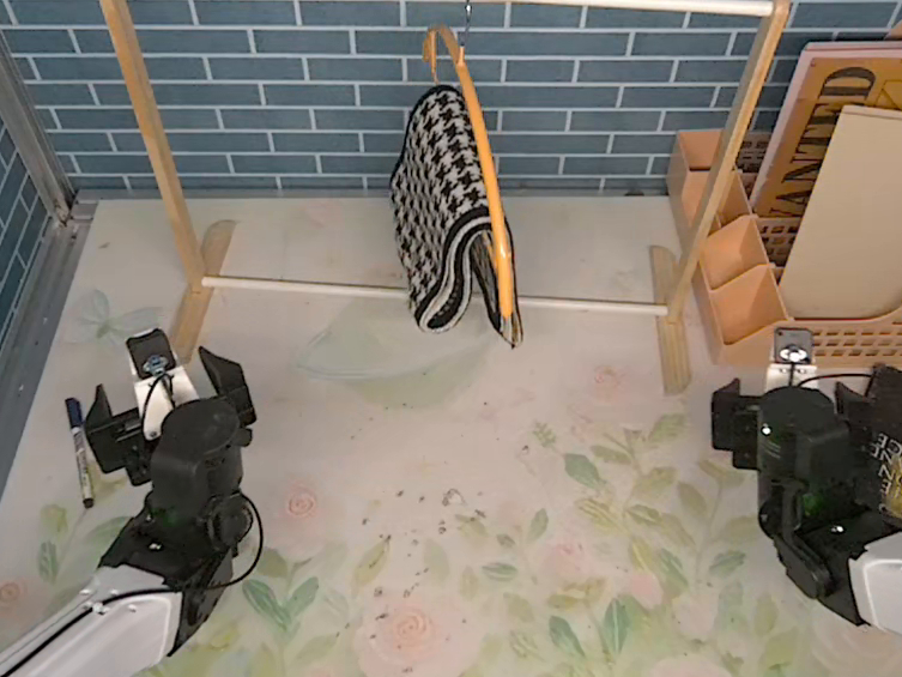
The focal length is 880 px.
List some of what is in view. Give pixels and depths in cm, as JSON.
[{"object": "pink book in organizer", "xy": [829, 78], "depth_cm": 97.3}]
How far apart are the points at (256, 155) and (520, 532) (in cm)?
62.7
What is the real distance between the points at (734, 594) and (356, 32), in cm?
75.8
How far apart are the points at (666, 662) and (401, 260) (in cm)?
48.7
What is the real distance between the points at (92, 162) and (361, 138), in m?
0.377
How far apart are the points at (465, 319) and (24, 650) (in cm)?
51.4
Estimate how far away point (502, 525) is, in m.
0.931
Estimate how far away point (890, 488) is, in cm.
94.1
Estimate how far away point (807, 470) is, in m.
0.676
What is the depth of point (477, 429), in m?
0.998
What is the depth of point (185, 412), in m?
0.668
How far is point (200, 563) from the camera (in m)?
0.652
